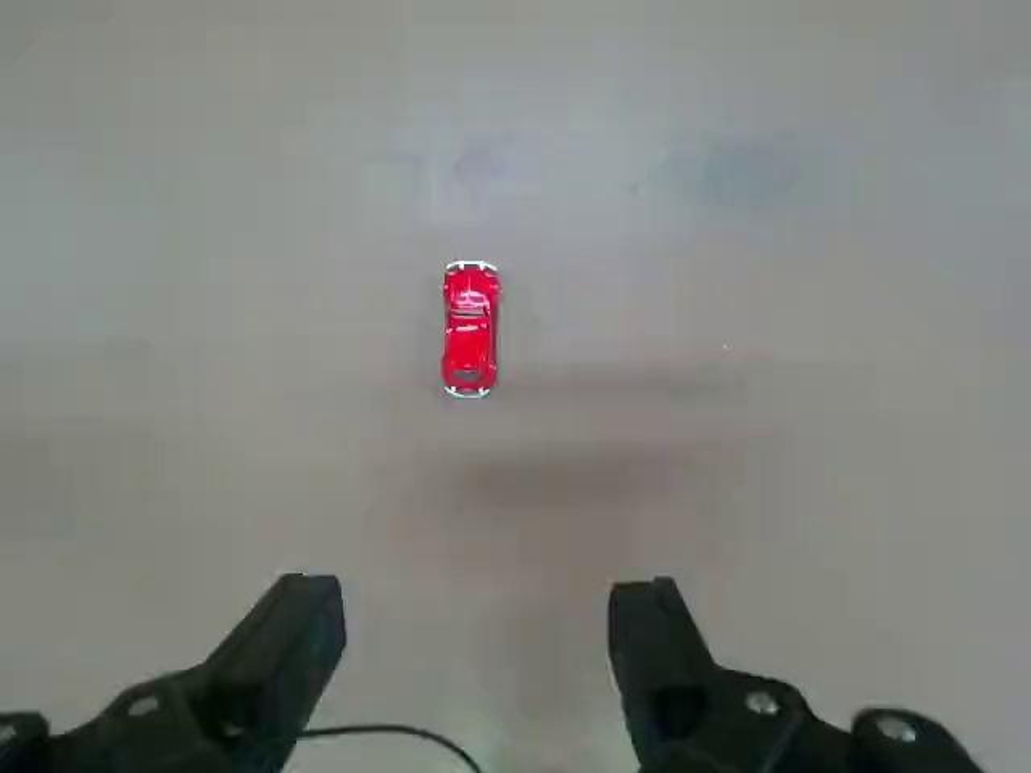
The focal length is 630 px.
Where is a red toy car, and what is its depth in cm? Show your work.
Position in the image: (471, 281)
Endpoints: (469, 397), (472, 262)
Span in pixels = √((472 − 469)² + (397 − 262)²) = 135 px
Physical span ≈ 11.6 cm
Distance from the camera = focal length × physical span / span in pixels = 630 × 11.6 / 135 = 54.1 cm
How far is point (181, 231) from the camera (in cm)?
53.5
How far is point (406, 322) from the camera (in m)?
0.547
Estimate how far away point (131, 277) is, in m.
0.545
